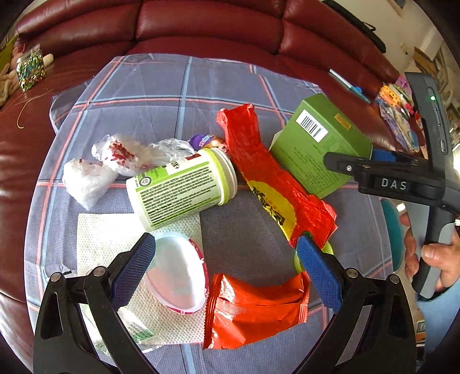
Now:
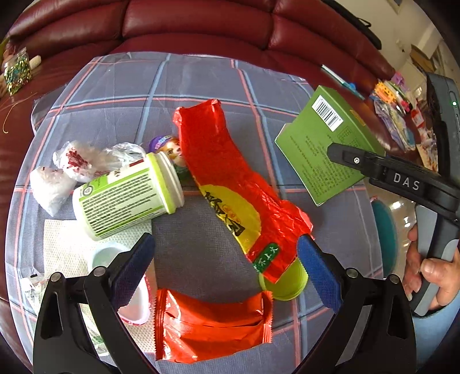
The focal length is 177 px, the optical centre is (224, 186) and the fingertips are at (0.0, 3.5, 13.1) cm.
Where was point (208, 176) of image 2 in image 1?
[250, 173]
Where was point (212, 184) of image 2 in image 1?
[254, 180]
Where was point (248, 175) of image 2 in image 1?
[280, 173]
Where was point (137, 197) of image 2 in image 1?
[199, 188]
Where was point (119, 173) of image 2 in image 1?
[178, 165]
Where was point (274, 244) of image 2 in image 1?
[307, 232]
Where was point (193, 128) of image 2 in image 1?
[235, 128]
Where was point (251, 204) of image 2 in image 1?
[285, 198]
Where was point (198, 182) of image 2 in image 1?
[245, 177]
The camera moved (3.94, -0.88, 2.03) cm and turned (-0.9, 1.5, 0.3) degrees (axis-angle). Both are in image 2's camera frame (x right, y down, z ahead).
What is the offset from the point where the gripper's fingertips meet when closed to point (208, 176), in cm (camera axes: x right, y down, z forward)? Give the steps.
In image 1: (250, 173)
Lens distortion: small
Corrected for the turn = (250, 173) rotated by (0.9, -1.5, -0.3) degrees = (245, 170)
Disparity in x = 245 − 208 = 37 px
Pixels from centre = 245 − 224 = 21 px
Depth = (focal length × move right − pixels from centre × move ahead) ÷ disparity = (177 × 3.94 − 21 × 2.03) ÷ 37 = (697.38 − 42.63) ÷ 37 = 654.75 ÷ 37 = 17.7 cm
Right of the camera = (x − centre x) × depth ÷ focal length = (208 − 224) × 17.7 ÷ 177 = -1.6 cm
Down from the camera = (y − centre y) × depth ÷ focal length = (176 − 186) × 17.7 ÷ 177 = -1.0 cm
Offset = (right, down, depth) − fingertips = (-1.6, -1.0, 17.7) − (0.0, 3.5, 13.1) = (-1.6, -4.5, 4.6) cm
Between the fingers? no
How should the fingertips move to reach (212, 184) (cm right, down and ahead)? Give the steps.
In image 1: (254, 180)
Lens distortion: small
Corrected for the turn = (254, 180) rotated by (0.9, -1.5, -0.3) degrees = (249, 177)
Disparity in x = 249 − 212 = 37 px
Pixels from centre = 249 − 224 = 25 px
Depth = (focal length × move right − pixels from centre × move ahead) ÷ disparity = (177 × 3.94 − 25 × 2.03) ÷ 37 = (697.38 − 50.75) ÷ 37 = 646.63 ÷ 37 = 17.5 cm
Right of the camera = (x − centre x) × depth ÷ focal length = (212 − 224) × 17.5 ÷ 177 = -1.2 cm
Down from the camera = (y − centre y) × depth ÷ focal length = (184 − 186) × 17.5 ÷ 177 = -0.2 cm
Offset = (right, down, depth) − fingertips = (-1.2, -0.2, 17.5) − (0.0, 3.5, 13.1) = (-1.2, -3.7, 4.4) cm
Between the fingers? no
